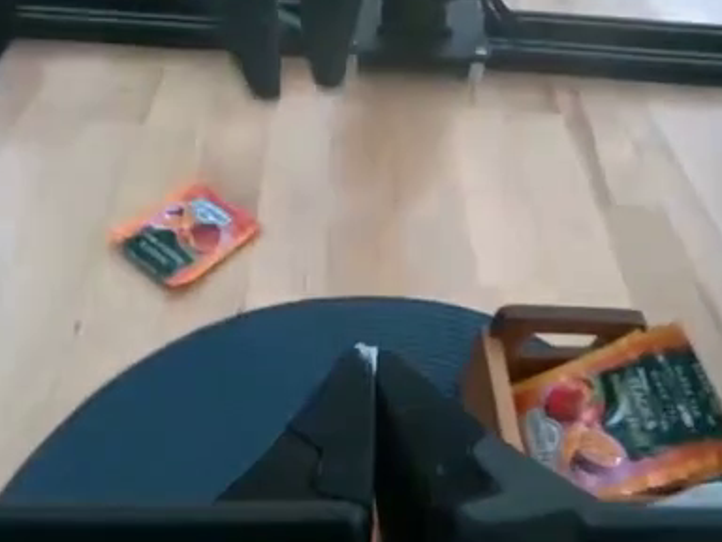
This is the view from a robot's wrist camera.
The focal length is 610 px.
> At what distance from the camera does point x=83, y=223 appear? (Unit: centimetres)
37.9 centimetres.
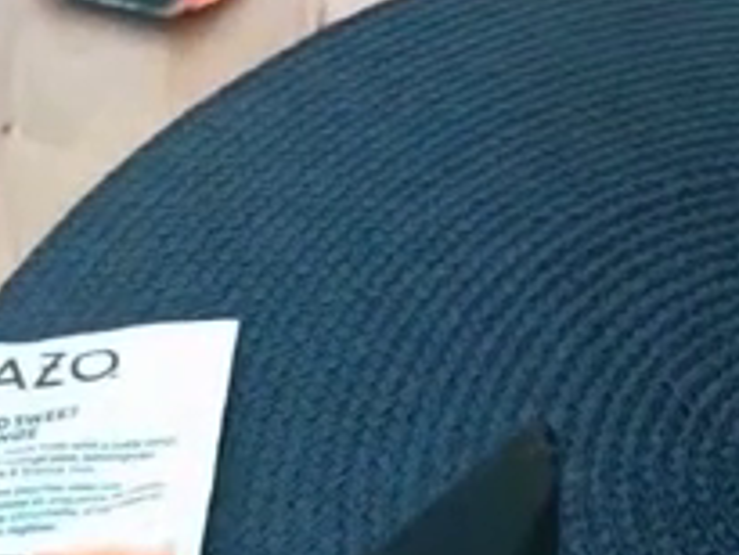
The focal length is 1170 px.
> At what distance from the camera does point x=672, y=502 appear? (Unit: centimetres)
21.5 centimetres.
